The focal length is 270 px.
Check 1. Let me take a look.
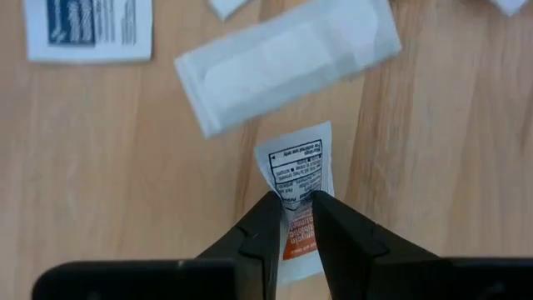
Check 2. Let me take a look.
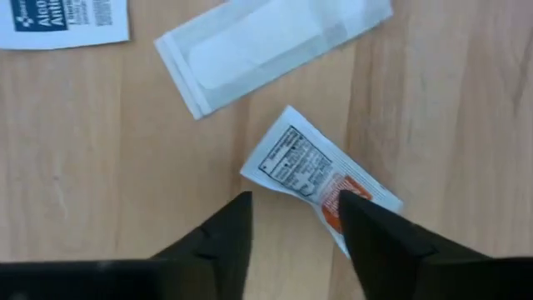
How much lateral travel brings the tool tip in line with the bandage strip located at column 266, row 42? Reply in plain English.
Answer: Compared with the fingertips, the bandage strip located at column 266, row 42 sits off to the side by 1.1 cm left.
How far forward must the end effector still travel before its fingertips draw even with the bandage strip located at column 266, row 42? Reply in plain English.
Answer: The forward offset of the bandage strip located at column 266, row 42 from the gripper's fingertips along the gripper's axis is 1.6 cm.
